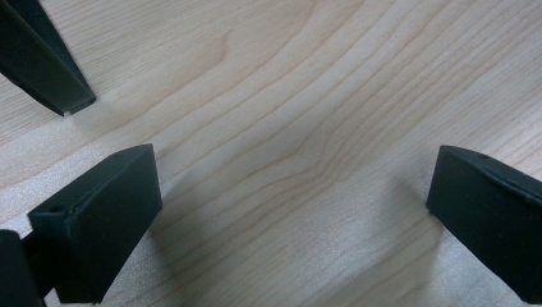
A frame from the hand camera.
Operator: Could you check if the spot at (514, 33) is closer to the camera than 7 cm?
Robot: No
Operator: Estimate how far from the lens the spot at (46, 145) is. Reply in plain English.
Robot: In camera coordinates, the spot at (46, 145) has a depth of 13.1 cm.
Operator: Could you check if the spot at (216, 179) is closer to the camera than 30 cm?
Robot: Yes
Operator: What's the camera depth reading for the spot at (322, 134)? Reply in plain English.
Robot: From where the picture was taken, the spot at (322, 134) is about 13.6 cm away.
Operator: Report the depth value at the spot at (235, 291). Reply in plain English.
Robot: The spot at (235, 291) has a depth from the camera of 10.9 cm.
